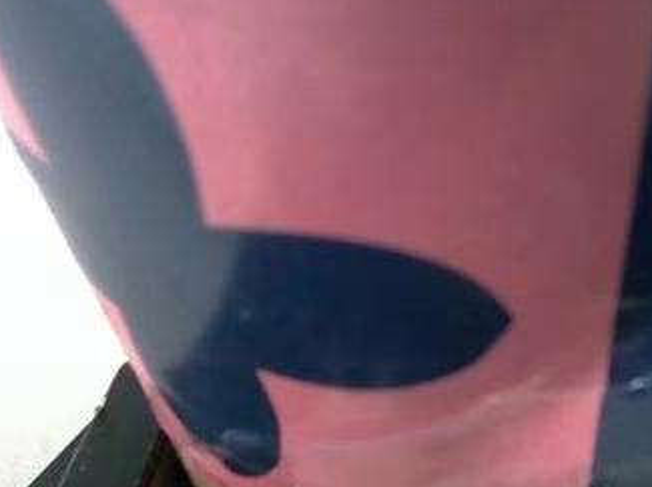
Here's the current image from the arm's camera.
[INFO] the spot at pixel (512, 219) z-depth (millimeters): 44
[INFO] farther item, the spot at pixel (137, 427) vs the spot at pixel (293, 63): spot at pixel (137, 427)
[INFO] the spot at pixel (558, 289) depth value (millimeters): 47
